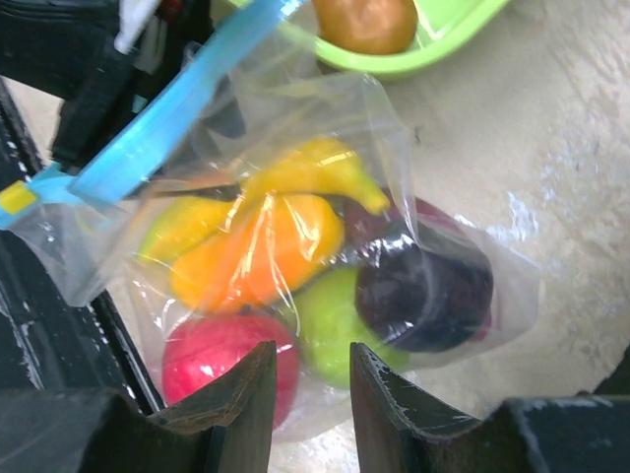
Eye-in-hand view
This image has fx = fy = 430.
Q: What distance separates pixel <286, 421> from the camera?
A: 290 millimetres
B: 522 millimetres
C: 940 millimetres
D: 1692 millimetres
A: A
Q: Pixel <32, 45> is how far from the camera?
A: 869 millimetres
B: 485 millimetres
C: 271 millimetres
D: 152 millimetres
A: D
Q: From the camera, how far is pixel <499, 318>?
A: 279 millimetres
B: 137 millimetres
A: A
